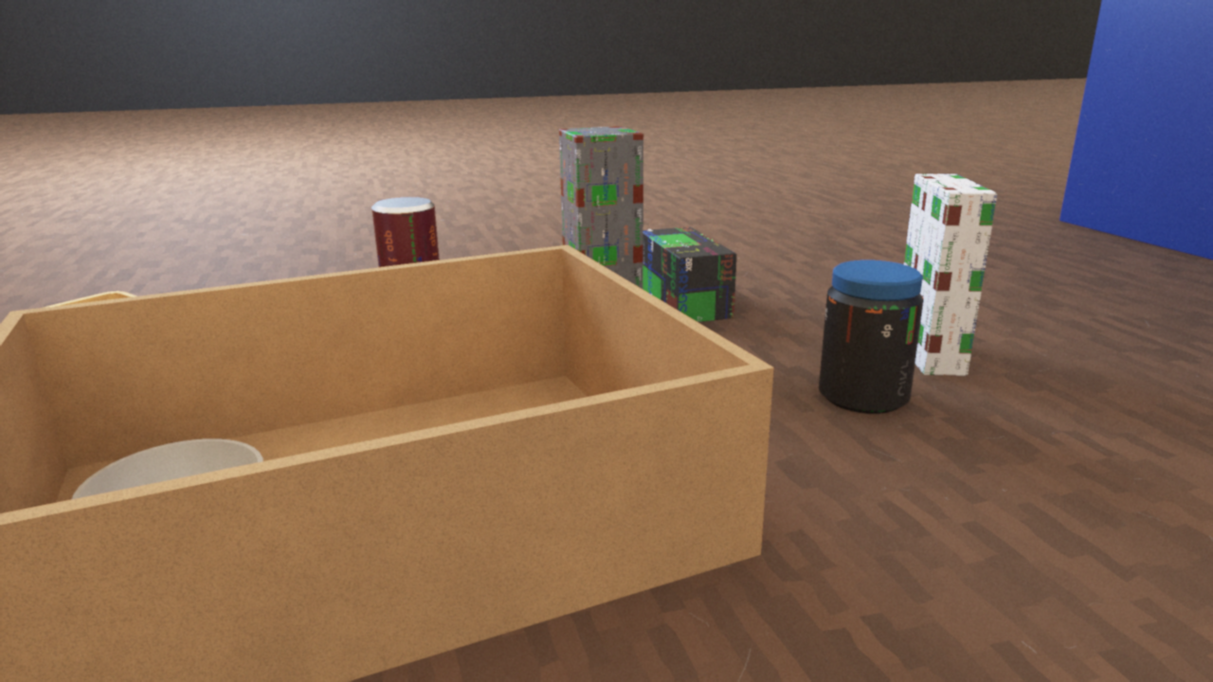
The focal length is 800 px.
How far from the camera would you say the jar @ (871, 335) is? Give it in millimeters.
617mm

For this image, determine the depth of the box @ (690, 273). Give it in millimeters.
832mm

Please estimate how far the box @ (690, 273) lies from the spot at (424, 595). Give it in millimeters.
517mm

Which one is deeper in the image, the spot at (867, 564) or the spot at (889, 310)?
the spot at (889, 310)

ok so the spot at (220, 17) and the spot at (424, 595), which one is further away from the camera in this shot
the spot at (220, 17)

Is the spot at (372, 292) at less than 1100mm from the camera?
yes

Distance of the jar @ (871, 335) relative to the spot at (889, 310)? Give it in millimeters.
24mm

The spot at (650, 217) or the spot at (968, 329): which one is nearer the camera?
the spot at (968, 329)

